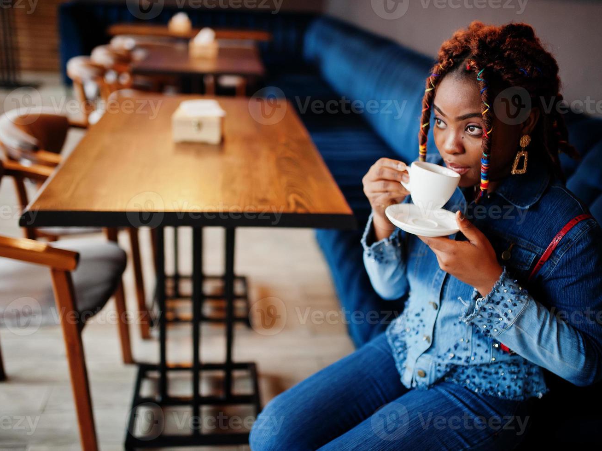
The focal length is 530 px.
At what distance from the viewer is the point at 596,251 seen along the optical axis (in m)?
0.88

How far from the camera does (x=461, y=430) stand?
982 mm

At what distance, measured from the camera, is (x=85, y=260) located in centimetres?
160

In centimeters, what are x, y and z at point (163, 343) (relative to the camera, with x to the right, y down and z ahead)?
(-43, 37, 166)

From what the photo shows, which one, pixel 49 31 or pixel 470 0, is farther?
pixel 49 31

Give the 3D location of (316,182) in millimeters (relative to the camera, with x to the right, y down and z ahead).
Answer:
(43, -121, 1488)

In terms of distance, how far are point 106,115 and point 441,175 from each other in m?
1.54

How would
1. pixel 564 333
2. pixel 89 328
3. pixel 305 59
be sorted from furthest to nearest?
pixel 305 59 → pixel 89 328 → pixel 564 333

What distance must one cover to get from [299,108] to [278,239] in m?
1.27

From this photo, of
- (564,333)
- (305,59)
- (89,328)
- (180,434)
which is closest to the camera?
(564,333)

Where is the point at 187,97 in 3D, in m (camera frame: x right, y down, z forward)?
(-0.54, -0.61, 2.48)

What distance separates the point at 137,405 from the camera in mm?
1658

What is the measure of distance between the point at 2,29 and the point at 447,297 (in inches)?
296

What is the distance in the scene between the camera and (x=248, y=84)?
4124 mm

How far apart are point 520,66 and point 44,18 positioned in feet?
24.2

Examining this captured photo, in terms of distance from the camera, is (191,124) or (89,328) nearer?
(191,124)

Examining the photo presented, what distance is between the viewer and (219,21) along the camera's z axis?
627 centimetres

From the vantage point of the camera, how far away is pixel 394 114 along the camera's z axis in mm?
2837

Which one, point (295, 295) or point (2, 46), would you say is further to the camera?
point (2, 46)

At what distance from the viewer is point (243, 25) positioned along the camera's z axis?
629 cm

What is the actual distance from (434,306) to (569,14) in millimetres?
1408

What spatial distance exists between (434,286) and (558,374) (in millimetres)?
283

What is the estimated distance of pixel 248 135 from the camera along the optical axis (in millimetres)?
1904
